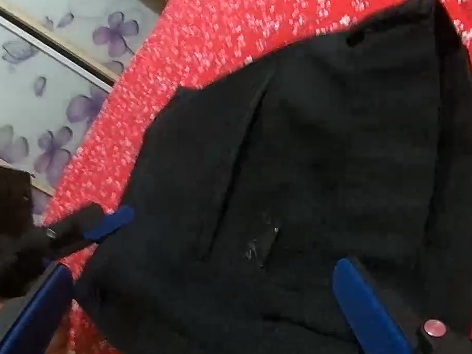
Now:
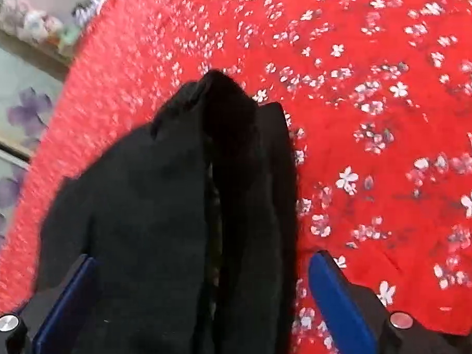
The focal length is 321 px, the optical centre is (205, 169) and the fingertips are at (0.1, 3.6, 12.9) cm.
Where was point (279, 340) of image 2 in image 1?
out of view
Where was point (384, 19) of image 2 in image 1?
out of view
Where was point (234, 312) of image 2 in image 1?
[442, 230]
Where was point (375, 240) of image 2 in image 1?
out of view
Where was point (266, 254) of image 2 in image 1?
[471, 179]
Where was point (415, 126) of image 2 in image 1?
out of view
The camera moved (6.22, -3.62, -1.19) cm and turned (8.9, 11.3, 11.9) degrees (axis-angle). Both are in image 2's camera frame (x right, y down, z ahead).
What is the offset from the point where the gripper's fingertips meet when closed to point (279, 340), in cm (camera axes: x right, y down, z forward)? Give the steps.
In image 1: out of view, so can't triangulate
Depth by eye ≈ 11.1 cm
Right of the camera ≈ 2.9 cm
Down from the camera ≈ 6.7 cm
Offset = (right, down, depth) - fingertips = (2.9, 6.7, 11.1) - (0.1, 3.6, 12.9) = (2.8, 3.1, -1.8) cm
Between the fingers? no
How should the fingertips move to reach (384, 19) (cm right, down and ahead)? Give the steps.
In image 1: out of view, so can't triangulate
Depth by eye ≈ 15.6 cm
Right of the camera ≈ 10.8 cm
Down from the camera ≈ -9.0 cm
Offset = (right, down, depth) - fingertips = (10.8, -9.0, 15.6) - (0.1, 3.6, 12.9) = (10.7, -12.6, 2.7) cm
Between the fingers? no
